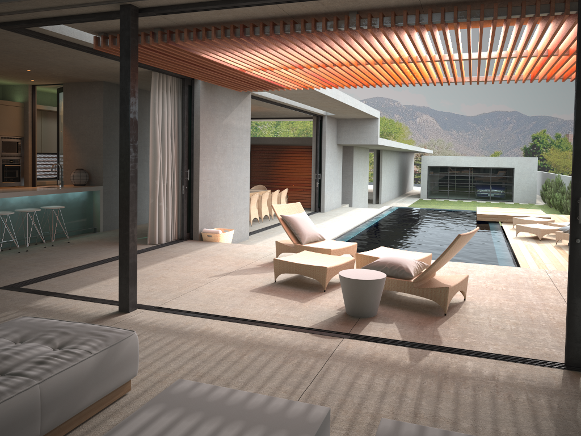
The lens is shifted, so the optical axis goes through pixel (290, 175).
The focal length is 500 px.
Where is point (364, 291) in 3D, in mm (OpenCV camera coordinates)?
(711, 1110, 4815)

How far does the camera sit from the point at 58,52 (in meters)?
7.08

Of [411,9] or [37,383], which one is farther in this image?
[411,9]

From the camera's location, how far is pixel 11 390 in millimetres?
2386

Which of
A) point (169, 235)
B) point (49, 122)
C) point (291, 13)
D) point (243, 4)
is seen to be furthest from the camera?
point (49, 122)

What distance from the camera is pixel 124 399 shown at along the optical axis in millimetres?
3129

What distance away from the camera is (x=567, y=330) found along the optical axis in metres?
3.75

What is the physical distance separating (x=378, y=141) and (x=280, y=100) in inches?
239

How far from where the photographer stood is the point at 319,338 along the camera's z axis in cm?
426

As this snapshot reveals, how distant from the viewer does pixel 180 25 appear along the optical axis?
5481mm

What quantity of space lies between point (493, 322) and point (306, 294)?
1959 millimetres

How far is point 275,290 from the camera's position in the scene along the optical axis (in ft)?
19.1

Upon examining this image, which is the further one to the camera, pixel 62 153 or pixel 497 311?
pixel 62 153

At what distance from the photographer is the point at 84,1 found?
4684 millimetres

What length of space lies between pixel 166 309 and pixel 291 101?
30.5 feet

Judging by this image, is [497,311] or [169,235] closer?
[497,311]

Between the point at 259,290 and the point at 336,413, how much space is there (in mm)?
2885

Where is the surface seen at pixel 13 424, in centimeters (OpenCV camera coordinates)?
(-129, 116, 234)

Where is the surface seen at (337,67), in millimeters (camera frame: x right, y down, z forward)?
(673, -1534, 7122)

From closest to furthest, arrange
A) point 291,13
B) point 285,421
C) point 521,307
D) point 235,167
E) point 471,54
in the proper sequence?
point 285,421 → point 291,13 → point 521,307 → point 471,54 → point 235,167

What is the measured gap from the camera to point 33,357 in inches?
109

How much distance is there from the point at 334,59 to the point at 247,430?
5.03 metres

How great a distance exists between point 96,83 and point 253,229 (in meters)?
5.04
